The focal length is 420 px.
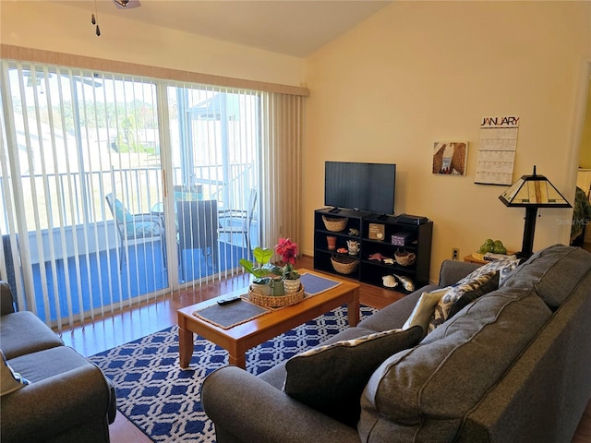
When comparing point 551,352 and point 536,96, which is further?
point 536,96

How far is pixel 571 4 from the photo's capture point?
3197 millimetres

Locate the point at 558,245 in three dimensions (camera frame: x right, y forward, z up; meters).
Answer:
(1.47, 2.33, -0.14)

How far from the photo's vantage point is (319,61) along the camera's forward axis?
4.80 meters

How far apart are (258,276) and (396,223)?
187 cm

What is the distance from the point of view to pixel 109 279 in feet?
11.4

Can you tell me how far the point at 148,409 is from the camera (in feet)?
7.54

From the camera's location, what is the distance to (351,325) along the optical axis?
318 centimetres

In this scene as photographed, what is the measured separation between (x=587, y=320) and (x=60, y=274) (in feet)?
13.2

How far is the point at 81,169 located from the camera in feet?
10.4

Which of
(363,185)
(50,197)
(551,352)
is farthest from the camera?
(363,185)

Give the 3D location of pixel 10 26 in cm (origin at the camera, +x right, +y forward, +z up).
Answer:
(-187, 273, 128)

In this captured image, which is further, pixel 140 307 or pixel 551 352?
pixel 140 307

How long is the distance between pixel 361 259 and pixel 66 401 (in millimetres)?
3258

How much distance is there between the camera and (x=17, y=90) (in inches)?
111

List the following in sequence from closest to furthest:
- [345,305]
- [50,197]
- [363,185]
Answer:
[50,197] → [345,305] → [363,185]

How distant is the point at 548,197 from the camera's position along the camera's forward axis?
3273 mm

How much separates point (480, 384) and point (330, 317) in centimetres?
239

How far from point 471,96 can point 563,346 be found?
9.39ft

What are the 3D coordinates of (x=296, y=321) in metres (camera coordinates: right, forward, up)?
(0.01, 2.56, -0.62)

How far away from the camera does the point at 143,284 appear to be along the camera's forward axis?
380cm

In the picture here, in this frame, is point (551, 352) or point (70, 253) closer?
point (551, 352)

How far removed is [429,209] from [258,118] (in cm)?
206
